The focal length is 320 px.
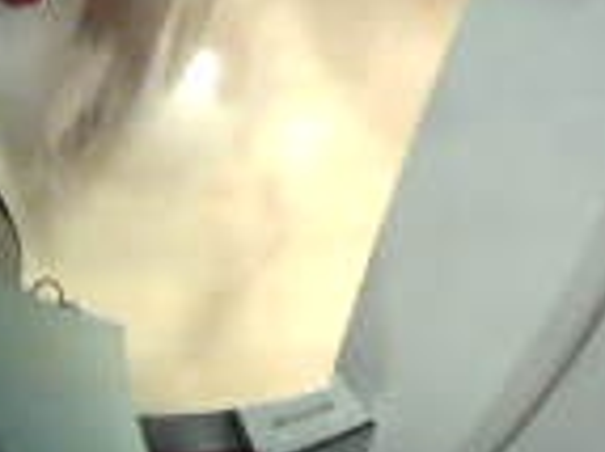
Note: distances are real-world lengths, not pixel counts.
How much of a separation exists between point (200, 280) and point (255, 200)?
0.248ft

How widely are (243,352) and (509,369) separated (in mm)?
639

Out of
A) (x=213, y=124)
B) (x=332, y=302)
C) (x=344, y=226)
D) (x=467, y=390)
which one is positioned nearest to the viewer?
(x=213, y=124)

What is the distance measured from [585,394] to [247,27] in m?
0.801

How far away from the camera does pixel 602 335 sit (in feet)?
1.386

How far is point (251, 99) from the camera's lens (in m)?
0.194

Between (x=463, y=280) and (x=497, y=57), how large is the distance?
56.7cm

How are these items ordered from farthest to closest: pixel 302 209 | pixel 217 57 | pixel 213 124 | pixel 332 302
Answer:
1. pixel 332 302
2. pixel 302 209
3. pixel 213 124
4. pixel 217 57

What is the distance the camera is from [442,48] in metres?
0.205

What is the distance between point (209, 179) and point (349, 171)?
3.90 inches

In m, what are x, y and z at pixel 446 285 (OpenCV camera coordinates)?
(0.350, 0.168, 0.784)

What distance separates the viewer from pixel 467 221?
0.699m

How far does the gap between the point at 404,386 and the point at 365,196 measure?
0.942 metres

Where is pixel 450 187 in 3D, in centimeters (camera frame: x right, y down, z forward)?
(35.9, -8.5, 73.7)

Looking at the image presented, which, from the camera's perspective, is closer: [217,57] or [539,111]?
[217,57]

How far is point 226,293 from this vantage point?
269 millimetres

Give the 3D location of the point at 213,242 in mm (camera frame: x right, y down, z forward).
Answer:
(-62, 13, 241)

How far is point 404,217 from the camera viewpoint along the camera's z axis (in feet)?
2.979

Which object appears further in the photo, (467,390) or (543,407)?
(467,390)

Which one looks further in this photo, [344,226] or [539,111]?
[539,111]

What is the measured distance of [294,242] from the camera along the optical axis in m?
0.265

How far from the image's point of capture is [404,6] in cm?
17.9

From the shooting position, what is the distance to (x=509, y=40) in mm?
527
